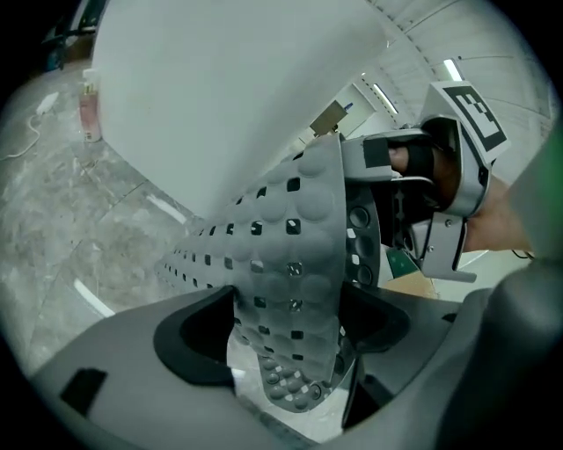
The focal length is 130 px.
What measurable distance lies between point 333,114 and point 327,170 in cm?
223.8

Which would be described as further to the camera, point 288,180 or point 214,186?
point 214,186

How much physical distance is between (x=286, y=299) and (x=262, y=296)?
0.019 meters

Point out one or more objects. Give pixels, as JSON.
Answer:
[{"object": "small pink bottle", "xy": [89, 106]}]

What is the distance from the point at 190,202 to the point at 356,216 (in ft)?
1.228

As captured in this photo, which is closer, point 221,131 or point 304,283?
point 304,283

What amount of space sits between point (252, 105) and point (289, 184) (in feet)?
0.531

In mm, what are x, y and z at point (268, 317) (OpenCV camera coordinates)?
(-11, 77, 94)

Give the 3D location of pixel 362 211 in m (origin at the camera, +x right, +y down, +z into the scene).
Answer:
(0.062, -0.010, 0.093)

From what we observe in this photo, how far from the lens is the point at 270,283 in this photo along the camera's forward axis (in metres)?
0.094

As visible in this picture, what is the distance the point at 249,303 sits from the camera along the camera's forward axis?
0.098 m

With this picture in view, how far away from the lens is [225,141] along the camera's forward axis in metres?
0.196

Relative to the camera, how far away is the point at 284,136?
0.192 metres

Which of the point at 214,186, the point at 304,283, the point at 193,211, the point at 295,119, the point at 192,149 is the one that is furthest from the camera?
the point at 193,211

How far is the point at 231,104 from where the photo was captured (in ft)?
0.500

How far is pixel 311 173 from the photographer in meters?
0.090

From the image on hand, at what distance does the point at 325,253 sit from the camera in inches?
3.28

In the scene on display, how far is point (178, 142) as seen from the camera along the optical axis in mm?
202
